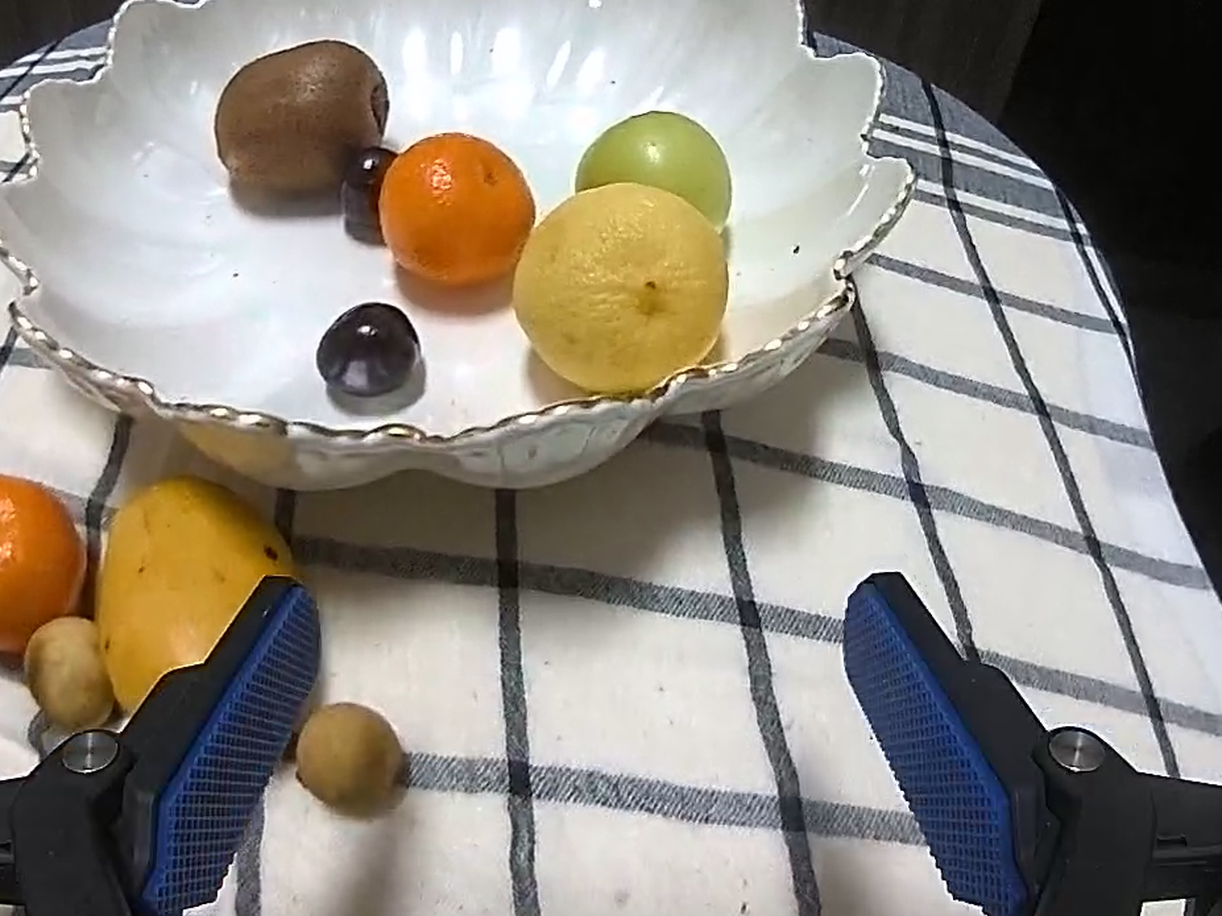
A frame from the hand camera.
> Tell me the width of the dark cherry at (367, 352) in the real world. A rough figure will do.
3 centimetres.
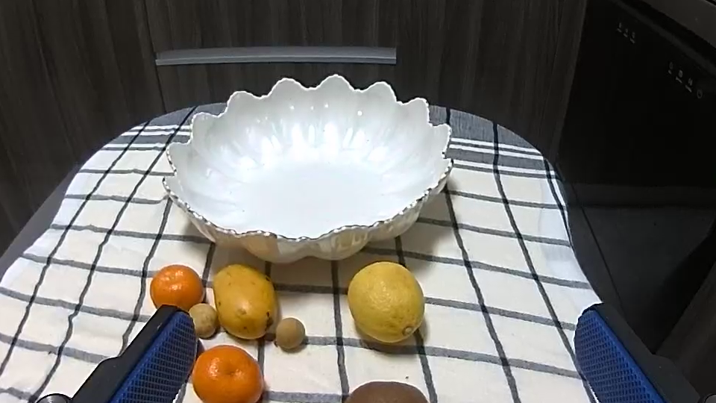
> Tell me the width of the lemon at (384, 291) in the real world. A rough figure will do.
5 centimetres.
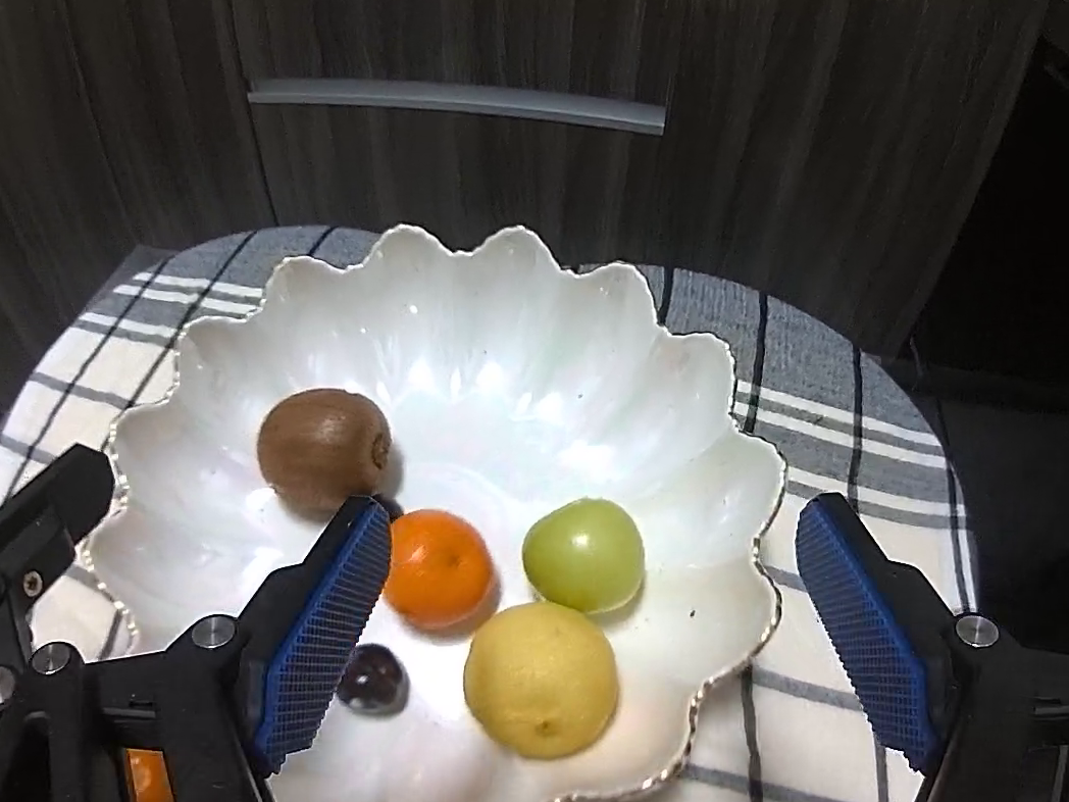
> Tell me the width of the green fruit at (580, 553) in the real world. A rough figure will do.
4 centimetres.
